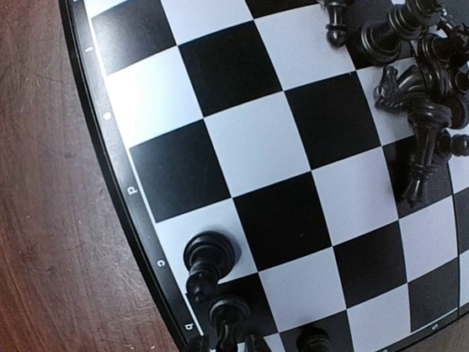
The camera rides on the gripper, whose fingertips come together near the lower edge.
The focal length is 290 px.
Pointing the fingers straight at the board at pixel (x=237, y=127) calls for a shift of 0.4 cm to the right and 6.9 cm up.
The along-axis distance from the fingertips to the board works out to 4.2 cm.
For the TCP to aim directly at the black pawn at pixel (x=210, y=253), the required in-plane correction is 0.6 cm to the left and 2.9 cm up.
